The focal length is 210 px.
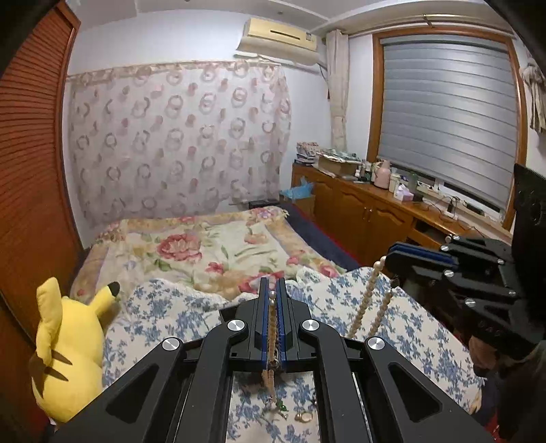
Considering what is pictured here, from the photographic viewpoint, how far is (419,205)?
51.45 inches

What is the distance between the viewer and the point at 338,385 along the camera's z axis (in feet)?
0.159

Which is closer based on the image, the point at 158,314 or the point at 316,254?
the point at 158,314

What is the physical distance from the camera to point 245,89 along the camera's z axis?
1729 mm

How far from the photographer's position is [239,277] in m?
0.891

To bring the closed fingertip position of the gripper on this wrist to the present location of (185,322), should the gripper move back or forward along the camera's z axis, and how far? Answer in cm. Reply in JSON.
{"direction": "forward", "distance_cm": 22.1}

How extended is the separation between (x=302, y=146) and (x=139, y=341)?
234.5cm

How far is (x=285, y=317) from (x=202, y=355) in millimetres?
39

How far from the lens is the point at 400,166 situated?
161.6 cm

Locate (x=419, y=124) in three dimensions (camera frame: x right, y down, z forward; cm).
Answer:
(127.7, -94.1, 131.9)

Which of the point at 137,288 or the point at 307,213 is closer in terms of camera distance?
the point at 137,288

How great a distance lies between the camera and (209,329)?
1.141 ft

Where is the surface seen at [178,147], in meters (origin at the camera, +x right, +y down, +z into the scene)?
(-0.887, -0.799, 1.725)

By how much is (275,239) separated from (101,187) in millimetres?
1747

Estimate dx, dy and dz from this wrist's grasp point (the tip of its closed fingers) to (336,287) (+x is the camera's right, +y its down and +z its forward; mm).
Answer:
(151, 96, 340)

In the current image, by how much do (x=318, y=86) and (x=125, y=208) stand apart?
252.0 cm

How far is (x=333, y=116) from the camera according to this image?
1.967 metres

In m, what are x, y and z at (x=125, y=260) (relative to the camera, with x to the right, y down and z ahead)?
(-0.745, 0.146, 0.869)

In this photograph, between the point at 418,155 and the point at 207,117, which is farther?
the point at 207,117

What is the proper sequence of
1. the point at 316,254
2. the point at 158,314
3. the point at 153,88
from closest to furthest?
the point at 158,314
the point at 316,254
the point at 153,88

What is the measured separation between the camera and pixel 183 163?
5.944 ft

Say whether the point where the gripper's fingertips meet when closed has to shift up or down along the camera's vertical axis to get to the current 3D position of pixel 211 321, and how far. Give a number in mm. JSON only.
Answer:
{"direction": "down", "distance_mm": 136}

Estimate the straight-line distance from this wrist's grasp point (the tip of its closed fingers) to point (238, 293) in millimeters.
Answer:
696

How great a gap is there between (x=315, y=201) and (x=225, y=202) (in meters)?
0.951

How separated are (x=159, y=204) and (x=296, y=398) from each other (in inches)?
81.29

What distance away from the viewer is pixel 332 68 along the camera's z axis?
5.588ft

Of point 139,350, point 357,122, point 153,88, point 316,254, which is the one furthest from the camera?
point 357,122
